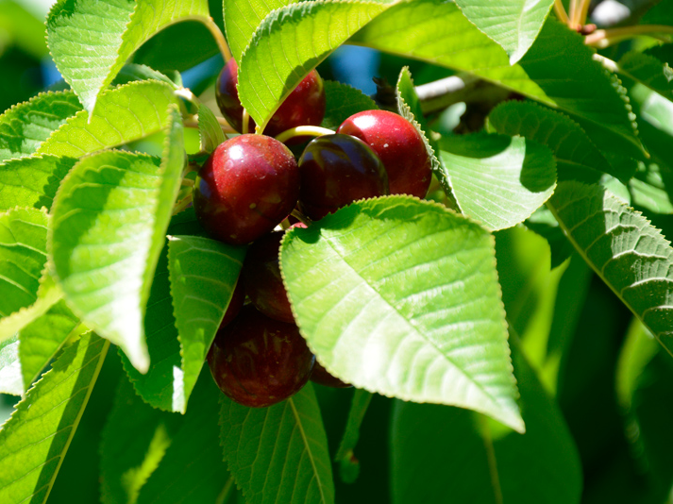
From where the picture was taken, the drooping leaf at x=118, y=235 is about 6.9 in away.
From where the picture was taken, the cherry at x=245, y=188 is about 8.0 in away.
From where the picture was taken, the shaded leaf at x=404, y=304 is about 7.1 in away.
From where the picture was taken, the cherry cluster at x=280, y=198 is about 8.3 in away.
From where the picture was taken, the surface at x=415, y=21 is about 9.3 in away.
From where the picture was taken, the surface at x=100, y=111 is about 8.4 in away.
